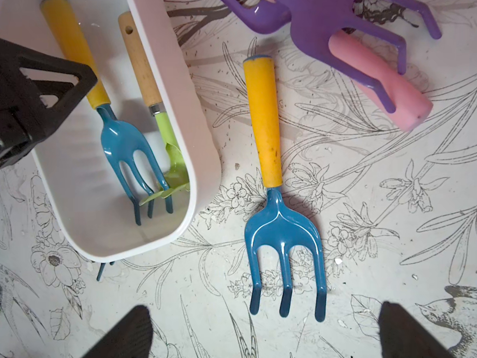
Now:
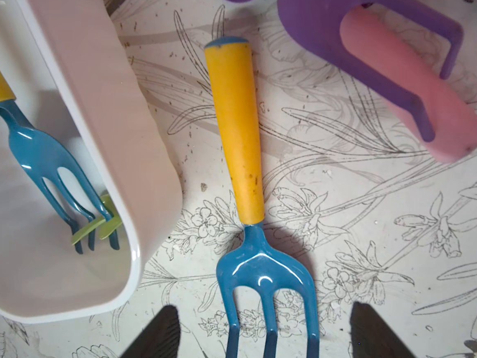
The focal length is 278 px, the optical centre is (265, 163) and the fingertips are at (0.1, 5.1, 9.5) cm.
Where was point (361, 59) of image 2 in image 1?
[342, 60]
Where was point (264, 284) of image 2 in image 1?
[281, 243]
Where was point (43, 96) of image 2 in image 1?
[125, 104]
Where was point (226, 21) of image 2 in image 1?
[257, 47]
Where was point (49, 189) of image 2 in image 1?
[122, 171]
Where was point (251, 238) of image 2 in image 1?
[272, 202]
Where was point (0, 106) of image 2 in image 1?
[101, 107]
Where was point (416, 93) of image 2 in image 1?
[377, 78]
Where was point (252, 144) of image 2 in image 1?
[274, 126]
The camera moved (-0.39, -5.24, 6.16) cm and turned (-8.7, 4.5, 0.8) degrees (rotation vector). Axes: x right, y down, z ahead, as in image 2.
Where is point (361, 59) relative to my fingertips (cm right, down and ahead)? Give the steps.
Same point in image 1: (342, 60)
Lens distortion: small, but non-square pixels can throw off triangulation
Depth by eye: about 11.6 cm
Right of the camera: about 4.0 cm
Down from the camera: about -4.0 cm
From the fingertips = (right, down, depth) - fingertips = (4.0, -4.0, 11.6) - (0.1, 5.1, 9.5) = (3.9, -9.1, 2.1) cm
Is that point where the fingertips would close? no
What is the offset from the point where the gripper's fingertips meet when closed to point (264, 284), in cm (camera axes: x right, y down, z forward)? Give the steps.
Same point in image 1: (281, 243)
Lens distortion: small
Without the rotation = (281, 243) rotated by (8.7, -4.5, -0.8) degrees = (260, 199)
Disparity in y = 199 - 284 = -85 px
Pixels from centre = 199 - 163 = 36 px
Depth = (focal length * move down - pixels from centre * move ahead) / disparity = (278 * (-5.24) - 36 * 6.16) / (-85) = (-1456.72 - 221.76) / (-85) = -1678.48 / (-85) = 19.7 cm
Right of the camera: about -0.1 cm
Down from the camera: about 8.0 cm
From the fingertips = (right, down, depth) - fingertips = (-0.1, 8.0, 19.7) - (0.1, 5.1, 9.5) = (-0.2, 2.9, 10.2) cm
Is that point where the fingertips would close? no
